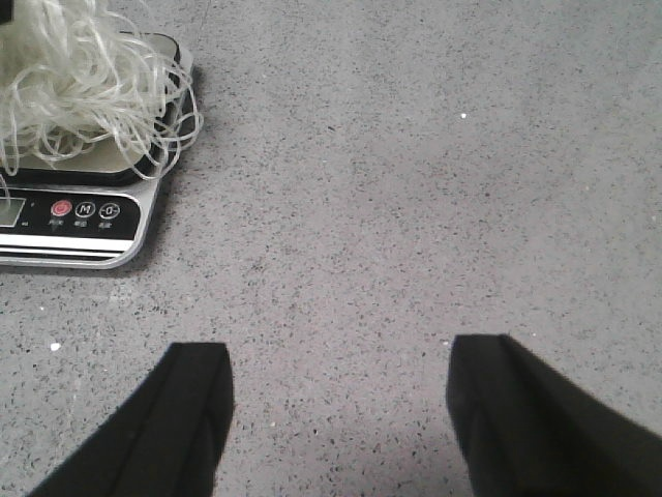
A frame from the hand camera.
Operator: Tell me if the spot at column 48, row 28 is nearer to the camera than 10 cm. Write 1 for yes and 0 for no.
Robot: 0
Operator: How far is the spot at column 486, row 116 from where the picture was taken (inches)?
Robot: Approximately 16.1 in
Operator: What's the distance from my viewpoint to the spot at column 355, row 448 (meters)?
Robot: Approximately 0.263 m
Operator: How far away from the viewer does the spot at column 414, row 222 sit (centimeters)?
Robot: Approximately 34.6 cm
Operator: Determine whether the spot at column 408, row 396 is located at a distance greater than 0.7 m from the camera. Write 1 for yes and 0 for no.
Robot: 0
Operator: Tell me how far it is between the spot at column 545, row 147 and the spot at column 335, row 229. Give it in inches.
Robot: Approximately 7.1 in
